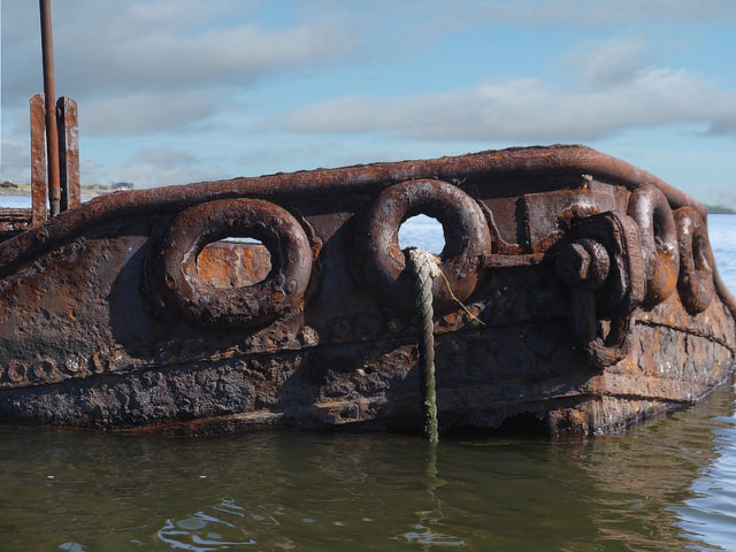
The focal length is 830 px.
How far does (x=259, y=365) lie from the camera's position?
4.75 meters

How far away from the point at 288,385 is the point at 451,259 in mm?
1182

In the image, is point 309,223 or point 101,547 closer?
point 101,547

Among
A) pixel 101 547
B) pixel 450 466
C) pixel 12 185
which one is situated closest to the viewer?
pixel 101 547

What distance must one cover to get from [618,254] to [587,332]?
1.46 ft

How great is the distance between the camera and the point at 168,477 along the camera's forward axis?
4.06 meters

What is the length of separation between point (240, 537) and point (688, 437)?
9.98 ft

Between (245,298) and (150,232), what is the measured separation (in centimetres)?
75

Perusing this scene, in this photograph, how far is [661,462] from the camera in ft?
14.5

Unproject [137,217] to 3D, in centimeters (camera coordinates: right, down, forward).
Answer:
(-135, -34, 486)

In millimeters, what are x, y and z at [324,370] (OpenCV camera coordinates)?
(-245, 538, 4695)

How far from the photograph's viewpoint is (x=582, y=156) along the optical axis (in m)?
4.59

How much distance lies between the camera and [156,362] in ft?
15.7

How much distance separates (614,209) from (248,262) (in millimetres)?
2796

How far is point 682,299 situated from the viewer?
19.2ft

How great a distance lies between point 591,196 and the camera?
462 centimetres

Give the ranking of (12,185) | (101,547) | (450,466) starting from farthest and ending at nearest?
(12,185) → (450,466) → (101,547)

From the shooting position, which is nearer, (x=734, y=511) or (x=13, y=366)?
(x=734, y=511)

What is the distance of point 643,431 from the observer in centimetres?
502

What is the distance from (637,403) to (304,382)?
79.6 inches

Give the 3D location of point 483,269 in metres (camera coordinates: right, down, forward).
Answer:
(0.64, -0.03, 4.55)

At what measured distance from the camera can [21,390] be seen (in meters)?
4.99

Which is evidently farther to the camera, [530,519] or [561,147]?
[561,147]
